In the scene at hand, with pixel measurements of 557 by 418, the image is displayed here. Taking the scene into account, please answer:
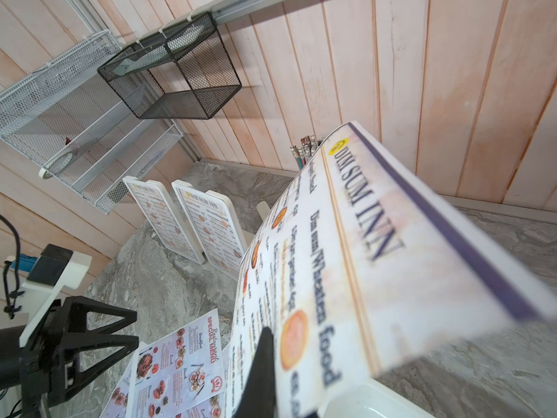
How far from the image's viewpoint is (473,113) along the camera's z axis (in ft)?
1.142

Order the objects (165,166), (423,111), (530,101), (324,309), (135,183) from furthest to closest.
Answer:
(165,166)
(135,183)
(423,111)
(530,101)
(324,309)

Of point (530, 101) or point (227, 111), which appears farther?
point (227, 111)

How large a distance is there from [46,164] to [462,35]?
0.822 m

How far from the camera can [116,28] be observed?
641mm

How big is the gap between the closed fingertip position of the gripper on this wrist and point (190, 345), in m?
0.471

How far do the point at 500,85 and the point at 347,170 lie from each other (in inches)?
14.25

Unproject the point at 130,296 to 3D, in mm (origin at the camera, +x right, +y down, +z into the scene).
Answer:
(-398, 220, 624)

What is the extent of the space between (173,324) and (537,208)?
72.2 centimetres

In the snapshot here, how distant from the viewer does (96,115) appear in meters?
0.678

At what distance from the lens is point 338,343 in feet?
0.196

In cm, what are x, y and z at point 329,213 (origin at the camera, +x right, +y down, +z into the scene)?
(2.0, 0.2, 9.3)

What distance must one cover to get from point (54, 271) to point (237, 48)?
481mm

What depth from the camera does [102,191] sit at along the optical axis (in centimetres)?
67.1

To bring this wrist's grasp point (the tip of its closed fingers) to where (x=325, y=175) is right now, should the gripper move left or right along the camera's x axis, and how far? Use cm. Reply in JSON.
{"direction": "right", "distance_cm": 2.3}

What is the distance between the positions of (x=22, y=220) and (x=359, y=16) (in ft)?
2.906

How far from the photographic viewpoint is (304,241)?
9.6 centimetres

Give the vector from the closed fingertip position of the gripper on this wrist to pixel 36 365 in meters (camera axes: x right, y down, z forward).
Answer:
(-0.243, 0.098, 0.137)

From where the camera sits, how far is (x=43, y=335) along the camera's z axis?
0.824ft

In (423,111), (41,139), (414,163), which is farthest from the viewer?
(41,139)

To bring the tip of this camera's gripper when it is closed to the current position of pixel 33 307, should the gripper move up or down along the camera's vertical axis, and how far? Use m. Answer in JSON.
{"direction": "down", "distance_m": 0.050}

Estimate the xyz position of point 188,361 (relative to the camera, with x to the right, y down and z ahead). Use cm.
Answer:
(-17.8, 27.9, 46.0)

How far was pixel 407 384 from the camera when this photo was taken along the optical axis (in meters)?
0.320

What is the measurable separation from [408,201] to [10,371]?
1.254ft

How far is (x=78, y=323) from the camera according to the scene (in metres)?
0.278

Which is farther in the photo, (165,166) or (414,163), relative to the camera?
(165,166)

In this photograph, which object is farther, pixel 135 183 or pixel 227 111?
pixel 227 111
